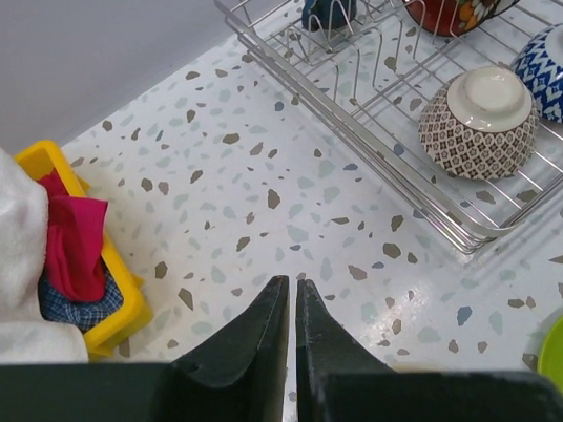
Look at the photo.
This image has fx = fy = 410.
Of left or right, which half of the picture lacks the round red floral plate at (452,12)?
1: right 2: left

2

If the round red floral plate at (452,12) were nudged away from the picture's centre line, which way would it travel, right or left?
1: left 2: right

2

